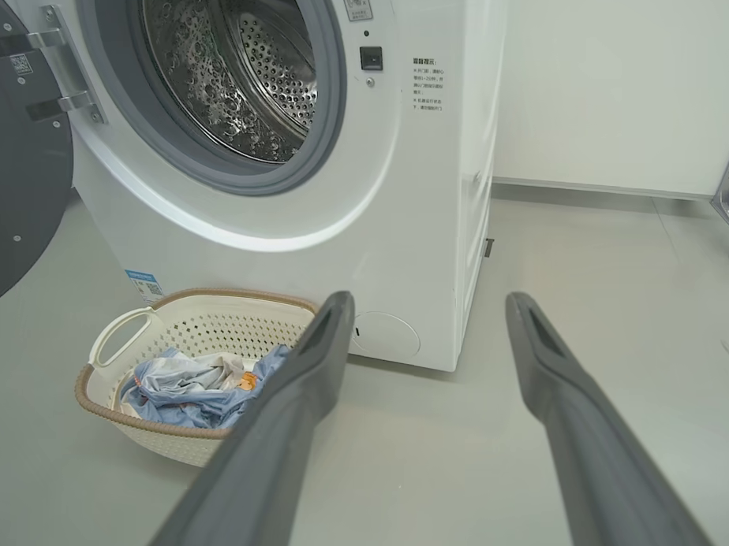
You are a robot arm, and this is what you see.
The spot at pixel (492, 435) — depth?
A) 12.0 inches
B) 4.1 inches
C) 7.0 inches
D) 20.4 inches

D

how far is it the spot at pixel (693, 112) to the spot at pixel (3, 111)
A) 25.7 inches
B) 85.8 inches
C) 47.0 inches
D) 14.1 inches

C

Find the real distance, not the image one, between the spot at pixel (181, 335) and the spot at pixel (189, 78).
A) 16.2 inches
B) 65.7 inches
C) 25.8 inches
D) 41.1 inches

A

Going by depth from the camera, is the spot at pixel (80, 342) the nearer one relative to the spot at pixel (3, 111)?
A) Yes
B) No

B

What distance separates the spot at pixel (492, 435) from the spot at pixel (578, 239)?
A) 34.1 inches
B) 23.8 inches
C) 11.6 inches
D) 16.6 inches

B

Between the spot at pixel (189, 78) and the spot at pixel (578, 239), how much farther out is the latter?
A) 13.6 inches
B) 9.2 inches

B

